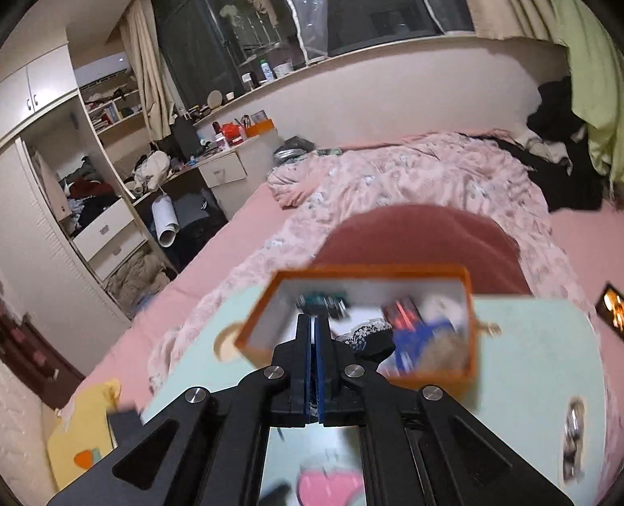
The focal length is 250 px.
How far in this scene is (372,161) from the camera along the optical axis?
0.90 m

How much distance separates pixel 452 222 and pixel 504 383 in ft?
0.78

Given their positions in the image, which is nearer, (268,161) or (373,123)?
(373,123)

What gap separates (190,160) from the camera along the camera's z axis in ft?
5.19

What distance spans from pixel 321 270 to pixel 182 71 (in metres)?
2.23

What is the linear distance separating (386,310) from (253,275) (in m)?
0.38

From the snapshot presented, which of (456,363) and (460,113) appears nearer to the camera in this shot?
(456,363)

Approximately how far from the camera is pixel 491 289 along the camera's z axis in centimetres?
26.3

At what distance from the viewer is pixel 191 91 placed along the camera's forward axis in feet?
5.21

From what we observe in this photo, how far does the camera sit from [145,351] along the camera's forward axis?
1.965ft

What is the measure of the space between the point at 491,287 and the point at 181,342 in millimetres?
554

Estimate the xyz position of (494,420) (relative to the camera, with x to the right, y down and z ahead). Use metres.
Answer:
(0.172, 0.156, 0.147)

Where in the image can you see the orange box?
[438, 381]

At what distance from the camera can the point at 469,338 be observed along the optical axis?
0.579 feet

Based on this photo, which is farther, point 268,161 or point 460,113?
point 268,161

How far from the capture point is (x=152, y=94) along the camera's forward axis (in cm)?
136.9

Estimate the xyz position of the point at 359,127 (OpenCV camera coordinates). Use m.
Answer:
(0.265, -0.698, 1.254)

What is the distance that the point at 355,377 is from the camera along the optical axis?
0.07 m
